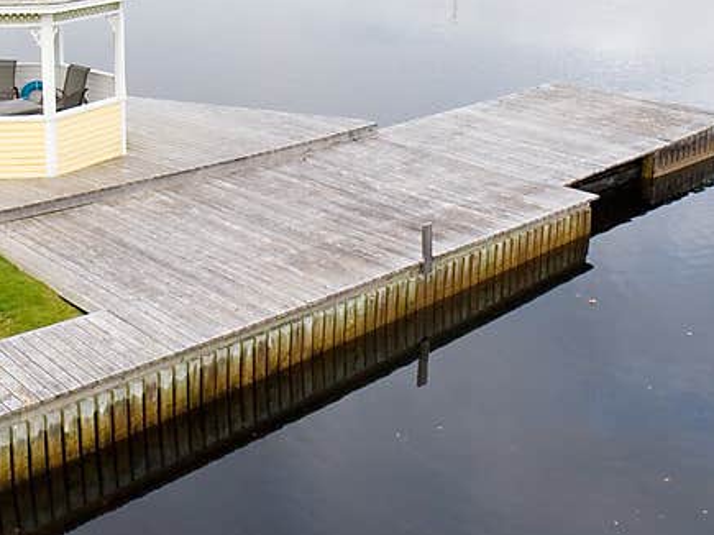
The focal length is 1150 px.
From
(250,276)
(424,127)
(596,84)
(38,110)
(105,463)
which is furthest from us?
(596,84)

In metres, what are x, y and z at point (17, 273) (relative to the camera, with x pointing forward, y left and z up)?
(11.52, 3.44, -0.06)

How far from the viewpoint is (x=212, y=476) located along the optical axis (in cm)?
1065

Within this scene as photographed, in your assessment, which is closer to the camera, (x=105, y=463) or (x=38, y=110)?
(x=105, y=463)

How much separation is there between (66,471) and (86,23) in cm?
2549

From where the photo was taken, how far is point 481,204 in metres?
14.8

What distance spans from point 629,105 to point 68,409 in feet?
45.6

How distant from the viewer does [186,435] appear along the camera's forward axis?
35.0 ft

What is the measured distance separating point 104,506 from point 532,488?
12.5ft

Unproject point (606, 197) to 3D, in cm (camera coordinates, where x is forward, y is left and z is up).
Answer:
(1840, -391, 111)

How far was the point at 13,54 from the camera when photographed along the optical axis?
93.8ft

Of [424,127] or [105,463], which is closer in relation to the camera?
[105,463]

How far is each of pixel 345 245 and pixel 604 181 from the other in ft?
22.9

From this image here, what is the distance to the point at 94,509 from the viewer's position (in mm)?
9927

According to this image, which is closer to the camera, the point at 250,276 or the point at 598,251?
the point at 250,276

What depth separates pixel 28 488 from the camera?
9463mm

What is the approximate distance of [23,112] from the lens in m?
14.3

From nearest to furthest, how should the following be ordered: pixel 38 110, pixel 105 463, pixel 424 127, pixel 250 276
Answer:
pixel 105 463, pixel 250 276, pixel 38 110, pixel 424 127

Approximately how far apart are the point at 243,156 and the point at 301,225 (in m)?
2.27

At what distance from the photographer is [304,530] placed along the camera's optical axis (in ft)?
32.7

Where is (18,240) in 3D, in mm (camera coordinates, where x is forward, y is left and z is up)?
(12268, 3656, 287)

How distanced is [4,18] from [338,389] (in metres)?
5.89

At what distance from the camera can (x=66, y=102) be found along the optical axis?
568 inches
